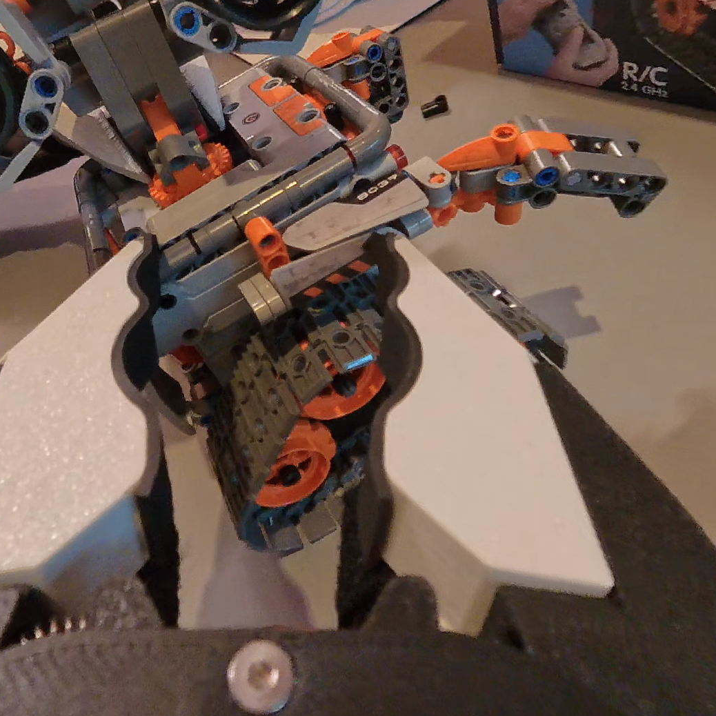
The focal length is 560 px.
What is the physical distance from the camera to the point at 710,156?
269 millimetres

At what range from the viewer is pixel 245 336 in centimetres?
15.6

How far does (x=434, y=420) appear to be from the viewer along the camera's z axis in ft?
0.280

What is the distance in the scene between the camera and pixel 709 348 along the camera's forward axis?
0.220 metres

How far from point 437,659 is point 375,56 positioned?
0.200 meters

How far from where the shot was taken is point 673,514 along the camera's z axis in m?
0.079

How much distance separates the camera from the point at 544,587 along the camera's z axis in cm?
6.8

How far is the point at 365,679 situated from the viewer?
54 mm

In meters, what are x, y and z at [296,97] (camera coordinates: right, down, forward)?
(-0.021, -0.085, 0.169)

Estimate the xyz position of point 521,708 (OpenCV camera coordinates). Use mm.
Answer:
(13, 29, 55)

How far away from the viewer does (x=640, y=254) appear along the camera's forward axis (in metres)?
0.249

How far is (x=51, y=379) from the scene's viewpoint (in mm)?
81

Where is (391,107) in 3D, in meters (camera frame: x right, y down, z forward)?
(0.011, -0.102, 0.216)
